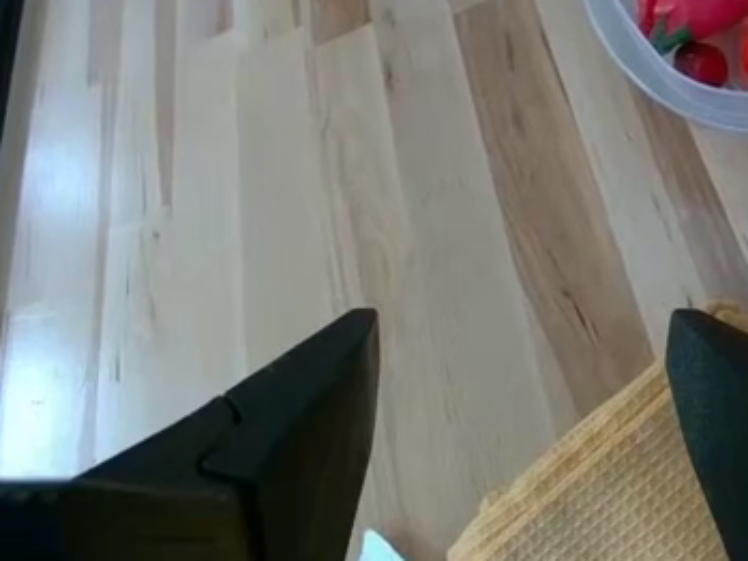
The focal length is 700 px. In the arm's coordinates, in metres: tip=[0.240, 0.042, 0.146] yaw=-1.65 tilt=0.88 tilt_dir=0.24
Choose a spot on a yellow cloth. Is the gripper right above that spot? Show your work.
Yellow cloth: at (594, 532)
Spot straight below the gripper: (651, 458)
Gap right in the image: about -0.021 m
Gap up in the image: about -0.020 m
Image right, in the arm's axes = (cos(yaw), sin(yaw)) = (cos(-1.65), sin(-1.65)) = (-0.079, -0.997)
Image up, in the arm's axes = (-sin(yaw), cos(yaw)) = (0.997, -0.079)
Move = gap right * image right + gap up * image up = -0.021 * (-0.079, -0.997) + (-0.020) * (0.997, -0.079) = (-0.018, 0.023) m
Goal = tip + move = (0.240, 0.042) + (-0.018, 0.023) = (0.222, 0.065) m
Distance to move = sqrt((-0.018)^2 + 0.023^2) = 0.029 m
Lined up (within 0.02 m)? 0.029 >= 0.02, so no
